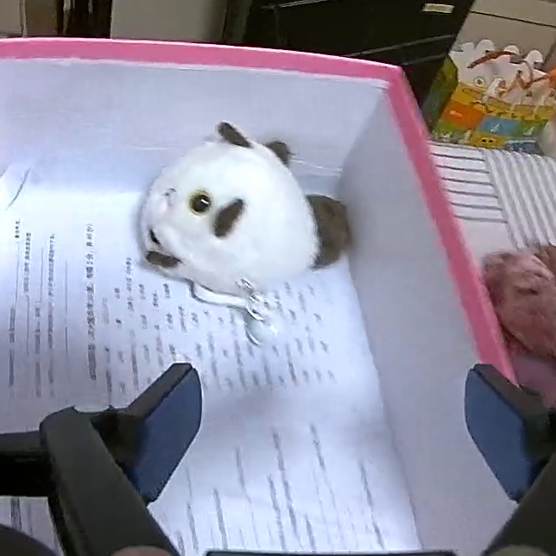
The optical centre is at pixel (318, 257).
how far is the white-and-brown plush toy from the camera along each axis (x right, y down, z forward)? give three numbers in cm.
(-4.2, -0.4, 27.8)
